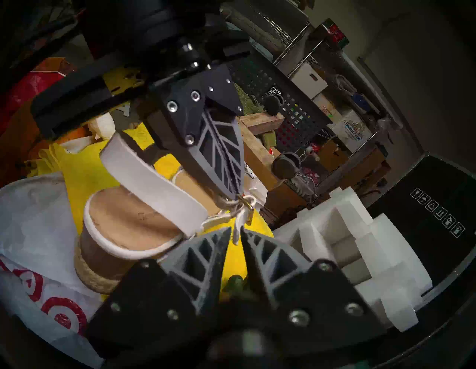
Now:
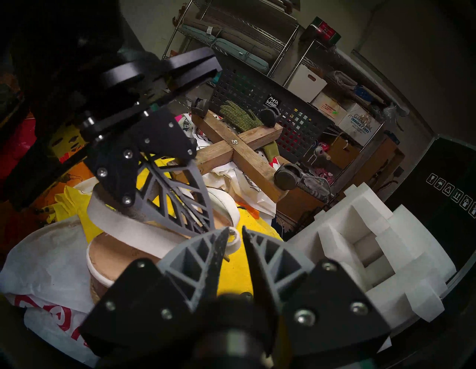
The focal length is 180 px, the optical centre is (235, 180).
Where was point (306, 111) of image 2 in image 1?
[308, 107]
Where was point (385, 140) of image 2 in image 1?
[374, 150]
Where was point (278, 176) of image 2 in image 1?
[277, 163]
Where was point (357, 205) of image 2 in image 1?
[341, 208]
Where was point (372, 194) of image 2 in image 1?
[356, 199]
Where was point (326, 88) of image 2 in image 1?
[326, 90]
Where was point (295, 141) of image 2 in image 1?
[292, 135]
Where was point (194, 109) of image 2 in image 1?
hidden
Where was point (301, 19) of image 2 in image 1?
[312, 17]
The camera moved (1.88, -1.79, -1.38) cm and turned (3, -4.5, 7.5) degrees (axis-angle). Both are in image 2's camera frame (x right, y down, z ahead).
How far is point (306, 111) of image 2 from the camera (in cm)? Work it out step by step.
Same point in image 1: (308, 107)
Lens distortion: small
Corrected for the turn = (308, 107) rotated by (-3, 4.5, -7.5) degrees = (313, 106)
Parallax in x = 313 - 306 = 7 px, too small to triangulate
Estimated depth: about 67.8 cm
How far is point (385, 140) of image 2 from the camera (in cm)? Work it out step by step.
Same point in image 1: (374, 150)
Lens distortion: too large to triangulate
Estimated depth: about 217.5 cm
